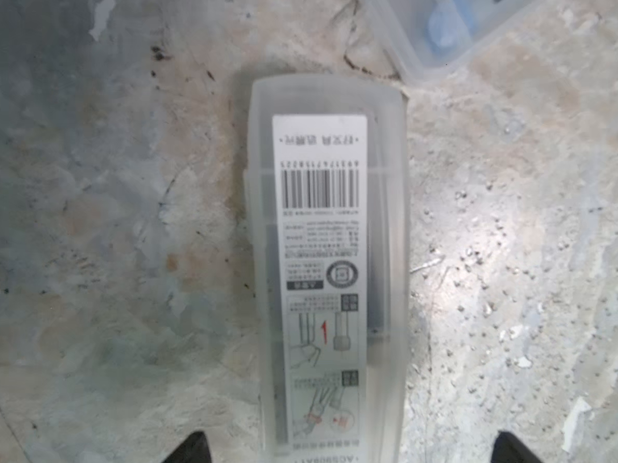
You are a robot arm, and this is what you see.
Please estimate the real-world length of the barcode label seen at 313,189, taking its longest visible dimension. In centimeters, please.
I'd say 2.0 centimeters.

